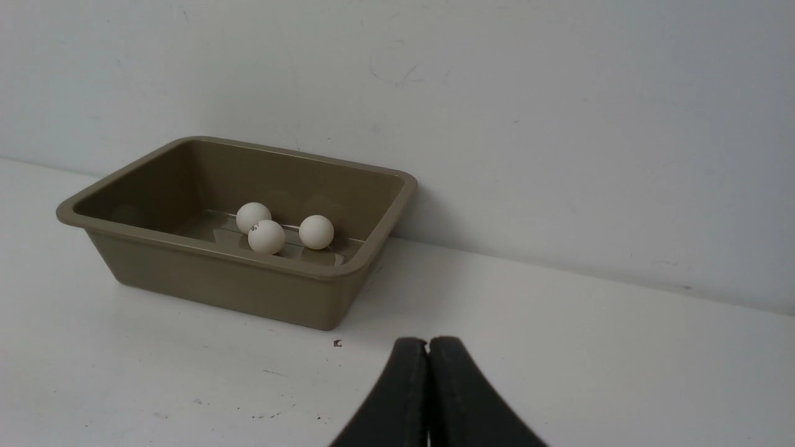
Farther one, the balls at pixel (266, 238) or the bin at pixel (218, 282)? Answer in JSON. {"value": "balls"}
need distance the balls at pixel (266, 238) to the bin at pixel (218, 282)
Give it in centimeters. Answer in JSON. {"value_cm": 10.6}
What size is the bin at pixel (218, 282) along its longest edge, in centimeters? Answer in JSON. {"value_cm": 31.0}
